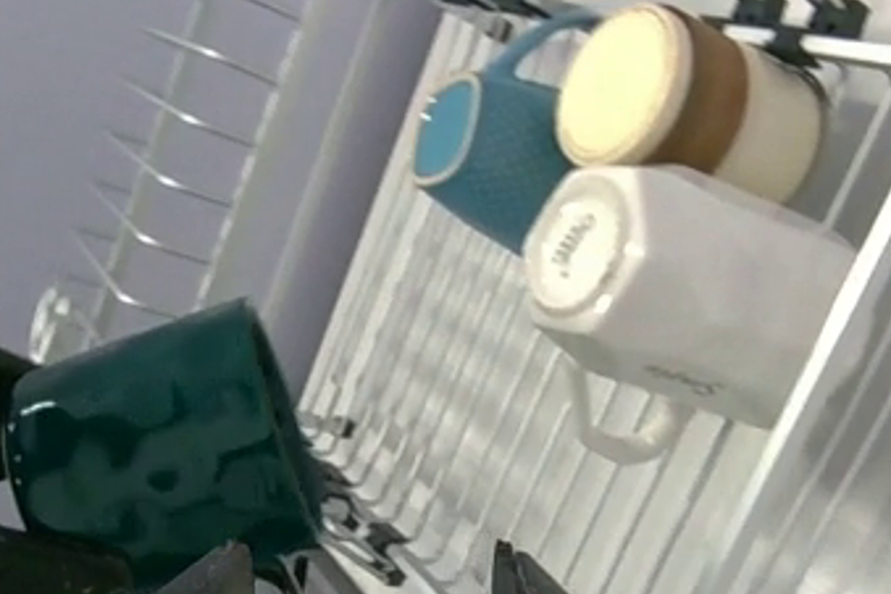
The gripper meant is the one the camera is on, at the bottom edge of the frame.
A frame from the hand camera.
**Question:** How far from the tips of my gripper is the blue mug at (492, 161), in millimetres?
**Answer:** 320 millimetres

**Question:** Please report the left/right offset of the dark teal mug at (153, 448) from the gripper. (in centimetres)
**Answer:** left by 7 centimetres

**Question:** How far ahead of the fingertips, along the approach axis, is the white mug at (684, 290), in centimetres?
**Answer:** 17 centimetres

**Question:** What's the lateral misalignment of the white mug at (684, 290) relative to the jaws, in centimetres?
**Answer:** right by 9 centimetres

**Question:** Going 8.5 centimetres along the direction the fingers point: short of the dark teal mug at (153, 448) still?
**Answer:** yes

